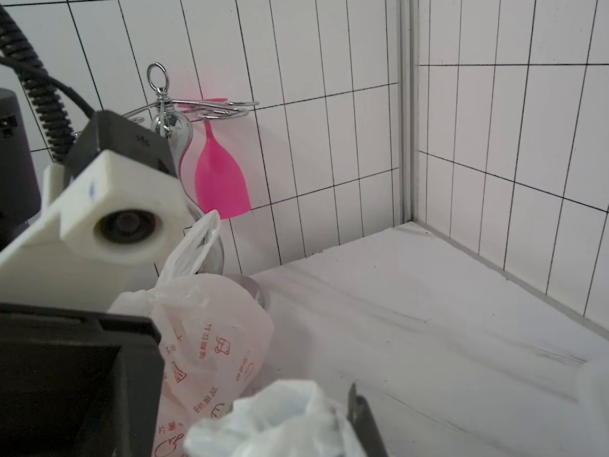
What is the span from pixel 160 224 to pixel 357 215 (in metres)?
0.65

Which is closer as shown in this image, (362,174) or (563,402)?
(563,402)

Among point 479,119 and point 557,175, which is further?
point 479,119

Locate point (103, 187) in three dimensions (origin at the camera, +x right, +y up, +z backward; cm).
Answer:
(-6.2, 1.2, -11.7)

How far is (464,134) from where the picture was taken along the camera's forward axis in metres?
0.60

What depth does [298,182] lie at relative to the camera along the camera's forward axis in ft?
2.28

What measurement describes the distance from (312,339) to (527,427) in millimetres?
270

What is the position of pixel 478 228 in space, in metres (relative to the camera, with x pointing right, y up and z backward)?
(0.321, 0.000, -0.631)

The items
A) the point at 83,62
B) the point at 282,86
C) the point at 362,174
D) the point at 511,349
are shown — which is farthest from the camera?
the point at 362,174

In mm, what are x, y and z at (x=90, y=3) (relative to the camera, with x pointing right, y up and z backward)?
(-286, 284, -498)

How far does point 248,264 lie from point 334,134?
0.29 m

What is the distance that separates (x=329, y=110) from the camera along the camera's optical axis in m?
0.67

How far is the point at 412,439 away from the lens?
0.36 metres

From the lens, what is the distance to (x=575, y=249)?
0.47m

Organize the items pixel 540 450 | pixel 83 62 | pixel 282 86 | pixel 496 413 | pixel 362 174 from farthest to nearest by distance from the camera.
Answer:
pixel 362 174
pixel 282 86
pixel 83 62
pixel 496 413
pixel 540 450

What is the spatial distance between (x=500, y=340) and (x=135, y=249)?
46.4cm

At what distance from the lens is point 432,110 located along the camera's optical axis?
66.2cm

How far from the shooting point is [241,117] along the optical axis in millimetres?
612

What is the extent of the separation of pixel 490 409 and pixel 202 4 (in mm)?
629

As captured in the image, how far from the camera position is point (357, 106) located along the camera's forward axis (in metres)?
0.68

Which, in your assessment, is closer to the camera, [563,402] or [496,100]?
[563,402]

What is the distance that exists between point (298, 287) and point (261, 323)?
202mm

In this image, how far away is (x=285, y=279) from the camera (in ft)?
2.17
